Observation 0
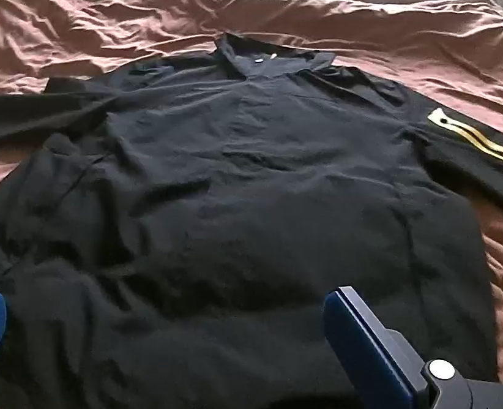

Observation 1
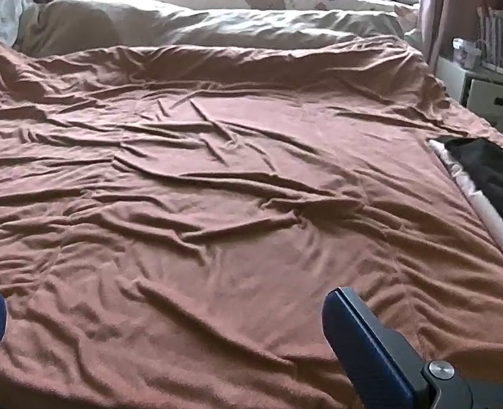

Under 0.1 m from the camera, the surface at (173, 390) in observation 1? no
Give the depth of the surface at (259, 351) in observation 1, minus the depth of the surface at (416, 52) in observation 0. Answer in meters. -0.588 m
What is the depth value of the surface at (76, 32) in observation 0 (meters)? 0.938 m
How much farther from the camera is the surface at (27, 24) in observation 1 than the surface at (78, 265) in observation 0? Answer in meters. 0.627 m
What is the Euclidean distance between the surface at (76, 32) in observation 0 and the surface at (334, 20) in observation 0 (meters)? 0.721 m
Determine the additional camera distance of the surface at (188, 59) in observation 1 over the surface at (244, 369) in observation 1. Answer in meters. 0.681 m
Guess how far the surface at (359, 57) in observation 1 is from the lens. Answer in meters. 0.922 m
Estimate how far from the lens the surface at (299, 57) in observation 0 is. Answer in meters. 0.811 m
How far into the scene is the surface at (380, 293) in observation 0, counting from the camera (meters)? 0.372 m
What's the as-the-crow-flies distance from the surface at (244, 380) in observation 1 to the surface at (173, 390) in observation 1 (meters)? 0.047 m
